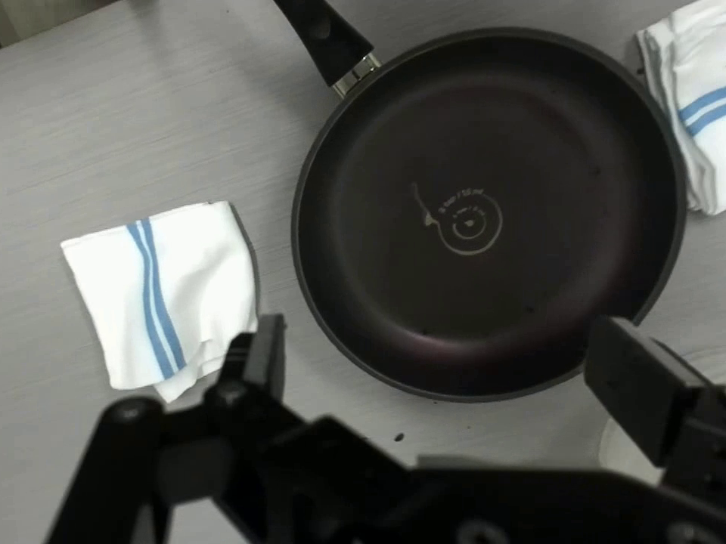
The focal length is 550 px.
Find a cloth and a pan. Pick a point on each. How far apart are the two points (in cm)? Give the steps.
Cloth: at (162, 295), depth ≈ 47.6 cm
Pan: at (488, 211), depth ≈ 47.5 cm
Offset in the image plane ≈ 28.8 cm
Depth offset = 47.6 - 47.5 = 0.1 cm
Distance = √(offset in the image plane² + depth offset²) = √(28.8² + 0.1²) = 28.8 cm
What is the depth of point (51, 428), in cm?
59.2
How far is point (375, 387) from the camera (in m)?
0.550
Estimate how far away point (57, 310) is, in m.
0.540
